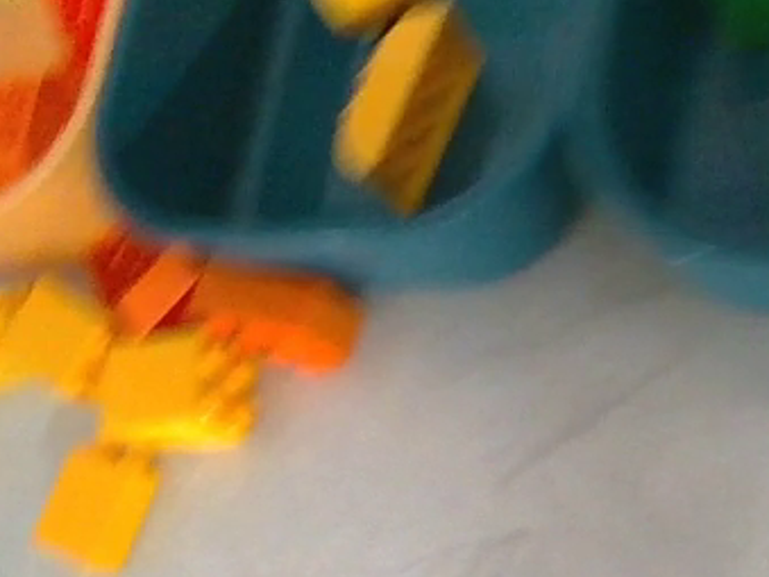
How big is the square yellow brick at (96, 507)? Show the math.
Actual span ≈ 4.2 cm
Edge pixels: (73, 561), (123, 449)
Span in the image = √((123 - 73)² + (561 - 449)²) = 123 px
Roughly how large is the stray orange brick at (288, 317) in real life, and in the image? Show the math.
Actual span ≈ 5.6 cm
Edge pixels: (195, 291), (356, 337)
Span in the image = √((356 - 195)² + (337 - 291)²) = 167 px
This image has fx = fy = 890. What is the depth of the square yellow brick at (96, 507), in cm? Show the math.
Distance from the camera = focal length × actual span / span in the image = 890 × 4.2 / 123 = 30.4 cm
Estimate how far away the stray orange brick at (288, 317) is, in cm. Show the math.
Distance from the camera = focal length × actual span / span in the image = 890 × 5.6 / 167 = 29.8 cm
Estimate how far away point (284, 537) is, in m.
0.299
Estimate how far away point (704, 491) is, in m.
0.258
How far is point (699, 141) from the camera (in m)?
0.287
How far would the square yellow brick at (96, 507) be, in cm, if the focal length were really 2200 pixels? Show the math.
Distance from the camera = focal length × actual span / span in the image = 2200 × 4.2 / 123 = 75.1 cm
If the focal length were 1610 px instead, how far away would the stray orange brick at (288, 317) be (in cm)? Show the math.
Distance from the camera = focal length × actual span / span in the image = 1610 × 5.6 / 167 = 54.0 cm
